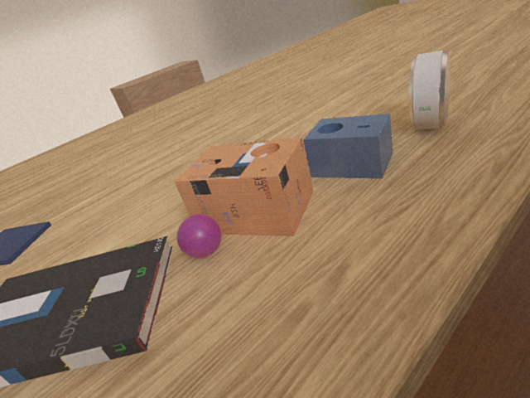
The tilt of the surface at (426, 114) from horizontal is 75°.
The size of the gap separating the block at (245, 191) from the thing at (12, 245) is 24 cm.
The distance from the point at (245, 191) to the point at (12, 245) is 33 cm.
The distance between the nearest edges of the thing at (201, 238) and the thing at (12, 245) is 24 cm.
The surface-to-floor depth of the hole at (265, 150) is 1 cm.
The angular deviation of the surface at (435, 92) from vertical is 16°.
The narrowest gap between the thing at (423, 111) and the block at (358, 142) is 3 cm.
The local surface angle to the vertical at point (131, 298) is 90°.
